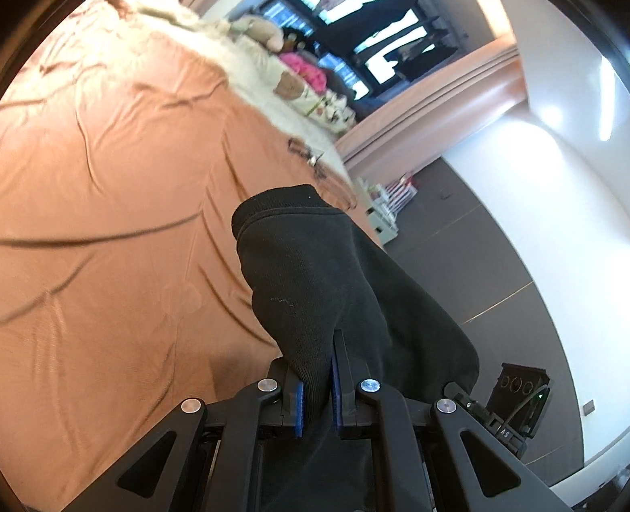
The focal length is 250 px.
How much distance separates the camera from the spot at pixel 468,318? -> 1.39 meters
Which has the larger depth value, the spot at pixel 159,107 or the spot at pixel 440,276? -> the spot at pixel 440,276
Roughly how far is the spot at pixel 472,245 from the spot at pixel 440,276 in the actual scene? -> 0.34 meters
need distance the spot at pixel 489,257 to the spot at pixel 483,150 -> 0.94 meters
